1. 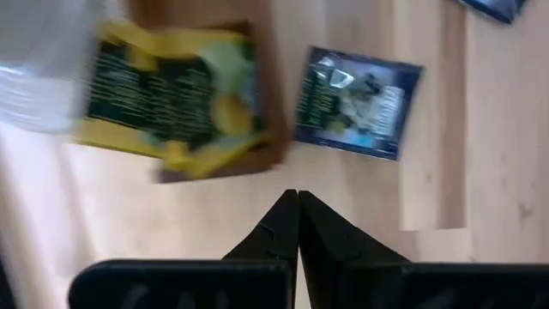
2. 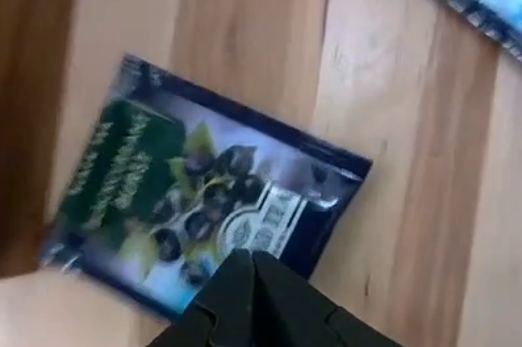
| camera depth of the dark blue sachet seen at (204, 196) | 12.0 centimeters |
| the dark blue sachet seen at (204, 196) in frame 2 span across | 7.5 centimeters |
